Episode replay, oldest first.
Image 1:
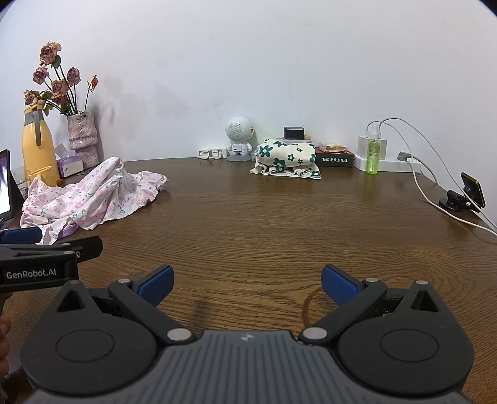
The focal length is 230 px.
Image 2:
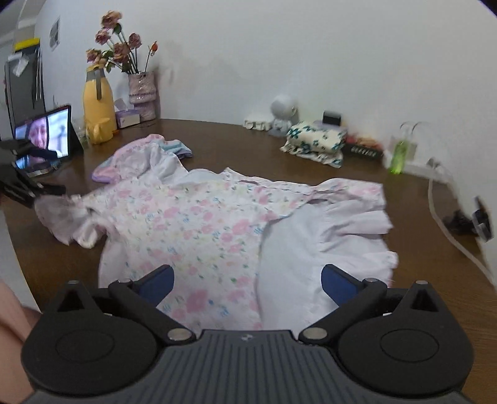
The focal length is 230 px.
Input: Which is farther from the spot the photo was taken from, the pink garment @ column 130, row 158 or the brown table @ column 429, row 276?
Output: The pink garment.
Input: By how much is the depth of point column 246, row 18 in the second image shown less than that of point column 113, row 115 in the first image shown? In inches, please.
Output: 6.7 inches.
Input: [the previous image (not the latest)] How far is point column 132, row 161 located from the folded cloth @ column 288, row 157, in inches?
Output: 24.8 inches.
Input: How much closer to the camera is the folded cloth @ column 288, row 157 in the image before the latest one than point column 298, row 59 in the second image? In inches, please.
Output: 4.8 inches.
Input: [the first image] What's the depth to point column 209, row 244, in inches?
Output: 10.9 inches.
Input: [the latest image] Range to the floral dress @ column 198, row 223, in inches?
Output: 12.7 inches.
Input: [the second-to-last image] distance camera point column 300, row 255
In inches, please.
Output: 9.8 inches.
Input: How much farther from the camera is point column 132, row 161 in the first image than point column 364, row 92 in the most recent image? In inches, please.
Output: 9.6 inches.
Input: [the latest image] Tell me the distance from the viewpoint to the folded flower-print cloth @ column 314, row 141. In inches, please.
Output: 20.2 inches.
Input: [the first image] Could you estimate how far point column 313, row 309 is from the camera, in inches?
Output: 7.0 inches.
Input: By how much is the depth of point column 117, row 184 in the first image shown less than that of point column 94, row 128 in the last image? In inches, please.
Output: 11.7 inches.
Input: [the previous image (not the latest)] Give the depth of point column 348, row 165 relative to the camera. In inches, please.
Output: 23.0 inches.
